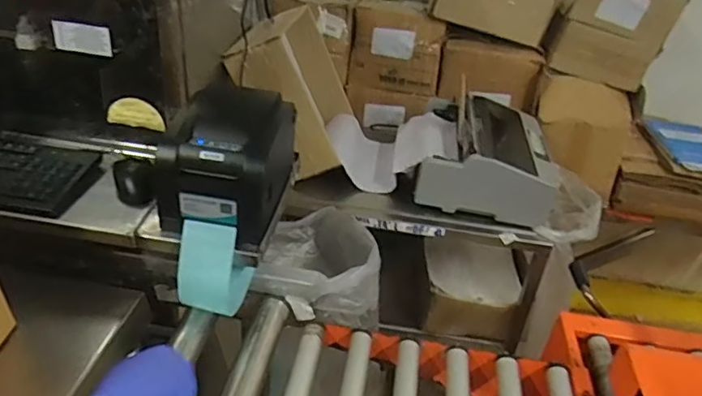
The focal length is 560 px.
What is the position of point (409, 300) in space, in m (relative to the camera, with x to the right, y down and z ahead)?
(0.139, 0.243, 1.318)

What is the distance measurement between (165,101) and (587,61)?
1005 mm

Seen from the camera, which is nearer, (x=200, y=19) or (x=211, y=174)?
(x=211, y=174)

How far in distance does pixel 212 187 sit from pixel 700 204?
1.291 meters

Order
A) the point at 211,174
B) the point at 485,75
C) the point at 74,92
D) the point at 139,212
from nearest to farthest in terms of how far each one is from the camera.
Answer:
the point at 211,174, the point at 139,212, the point at 74,92, the point at 485,75

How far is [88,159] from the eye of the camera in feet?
2.904

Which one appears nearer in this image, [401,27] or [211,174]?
[211,174]

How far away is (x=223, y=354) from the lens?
993mm

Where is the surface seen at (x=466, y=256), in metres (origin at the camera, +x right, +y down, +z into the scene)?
(0.271, 0.138, 1.308)

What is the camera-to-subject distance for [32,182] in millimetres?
811

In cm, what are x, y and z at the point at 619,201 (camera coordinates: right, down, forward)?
(72.9, 1.0, 151.0)

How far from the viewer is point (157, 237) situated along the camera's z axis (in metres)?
0.790

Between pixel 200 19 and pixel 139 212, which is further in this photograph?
pixel 200 19

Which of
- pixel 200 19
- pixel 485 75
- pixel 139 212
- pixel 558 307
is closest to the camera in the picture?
pixel 139 212

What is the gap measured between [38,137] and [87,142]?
0.253 feet

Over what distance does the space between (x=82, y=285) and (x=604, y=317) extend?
2.732ft

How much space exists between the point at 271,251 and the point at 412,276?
1.292ft

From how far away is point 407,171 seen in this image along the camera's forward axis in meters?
1.142

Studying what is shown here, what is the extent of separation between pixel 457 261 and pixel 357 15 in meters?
0.674

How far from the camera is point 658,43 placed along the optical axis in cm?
124.0

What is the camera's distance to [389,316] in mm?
1367

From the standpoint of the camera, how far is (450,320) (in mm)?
1197

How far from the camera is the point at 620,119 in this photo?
1.414m
